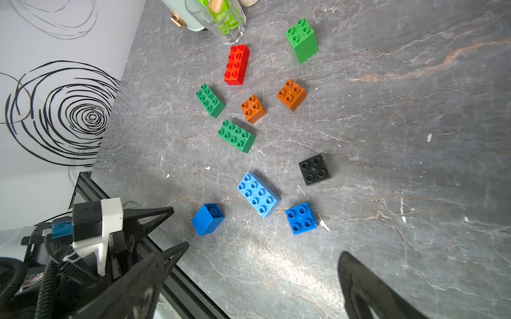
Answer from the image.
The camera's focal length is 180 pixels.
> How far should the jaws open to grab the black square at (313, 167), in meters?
0.031 meters
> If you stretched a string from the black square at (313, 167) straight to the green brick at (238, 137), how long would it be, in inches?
5.1 inches
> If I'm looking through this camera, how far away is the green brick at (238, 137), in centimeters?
30.2 centimeters
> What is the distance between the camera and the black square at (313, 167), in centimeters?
23.7 centimeters
